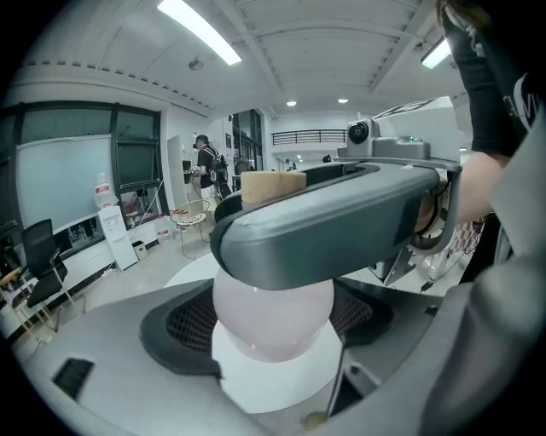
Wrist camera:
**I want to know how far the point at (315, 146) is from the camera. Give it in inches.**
Roughly 281.3 in.

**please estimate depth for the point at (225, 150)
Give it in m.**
Roughly 3.610 m.

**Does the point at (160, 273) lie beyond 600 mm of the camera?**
Yes.

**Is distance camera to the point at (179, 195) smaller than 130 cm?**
No.

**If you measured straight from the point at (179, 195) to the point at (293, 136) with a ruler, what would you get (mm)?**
Roughly 7490 mm.

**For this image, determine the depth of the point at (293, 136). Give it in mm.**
Roughly 7180 mm.

